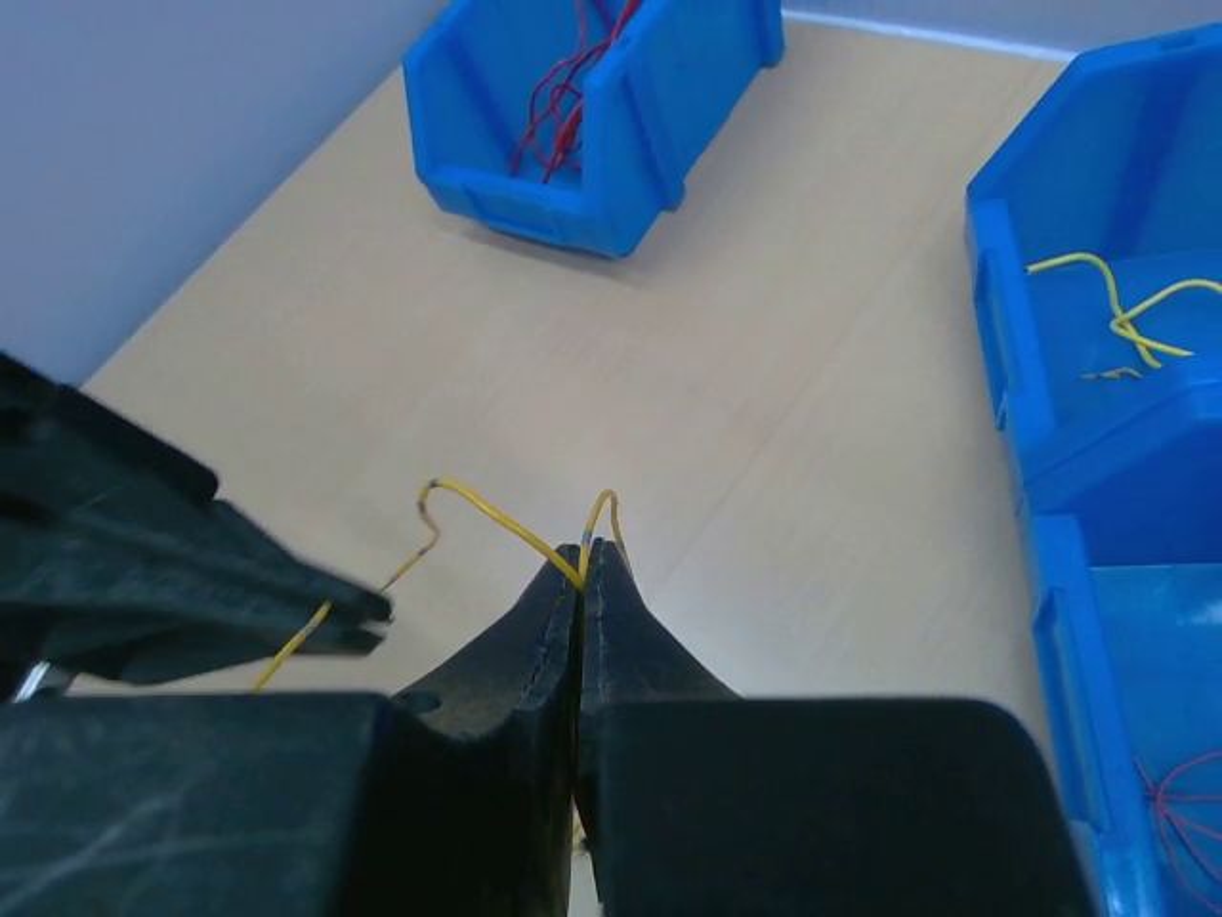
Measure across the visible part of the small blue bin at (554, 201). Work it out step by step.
Actual span ≈ 19.2 cm
Opposite edges: (411, 128), (718, 128)
Span in the image = 718 - 411 = 307 px
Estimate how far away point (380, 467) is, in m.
0.45
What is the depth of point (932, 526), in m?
0.33
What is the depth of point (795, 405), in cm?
37.7
